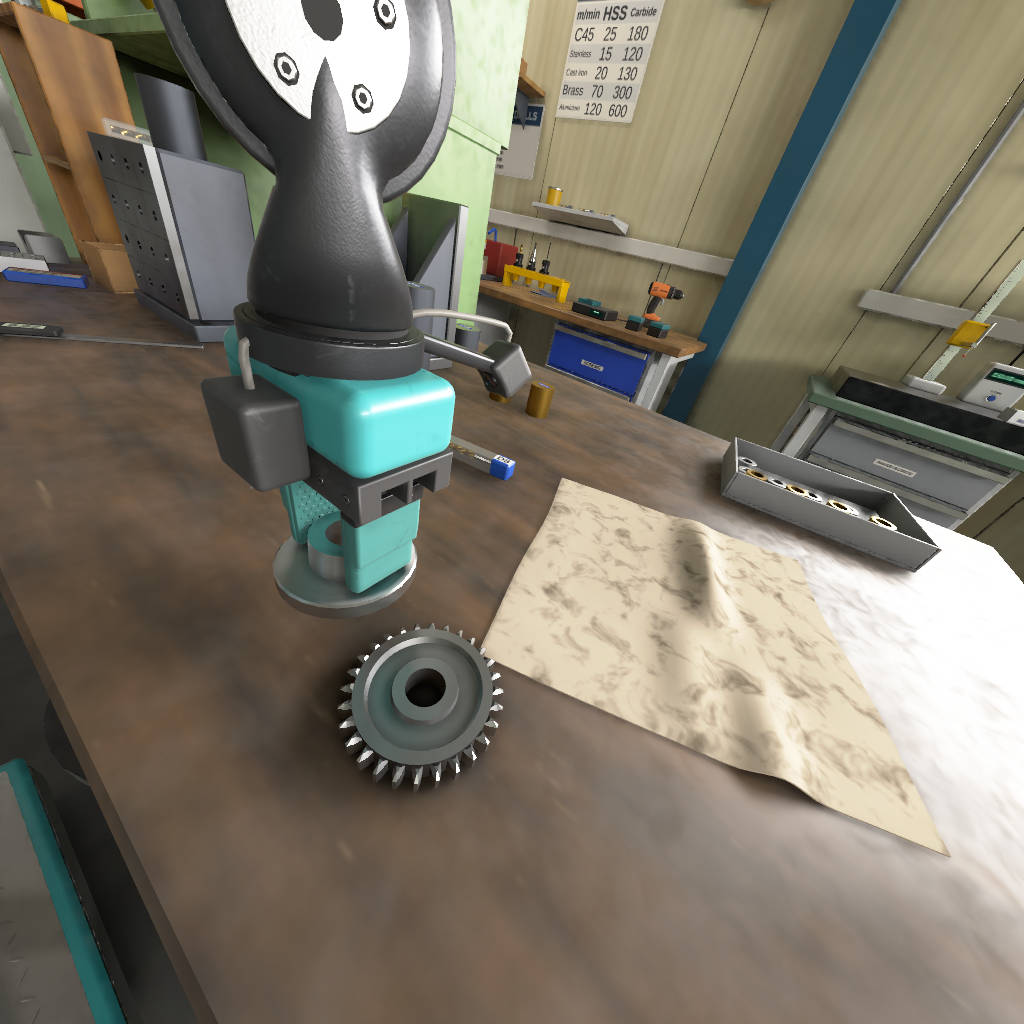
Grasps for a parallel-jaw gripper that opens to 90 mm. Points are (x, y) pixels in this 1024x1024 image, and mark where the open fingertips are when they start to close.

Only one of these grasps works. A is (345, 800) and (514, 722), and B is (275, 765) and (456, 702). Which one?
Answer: A

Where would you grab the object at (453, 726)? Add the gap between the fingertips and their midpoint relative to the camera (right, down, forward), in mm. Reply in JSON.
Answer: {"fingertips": [[334, 762], [426, 624]], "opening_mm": 90, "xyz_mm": [-73, 100, 216]}

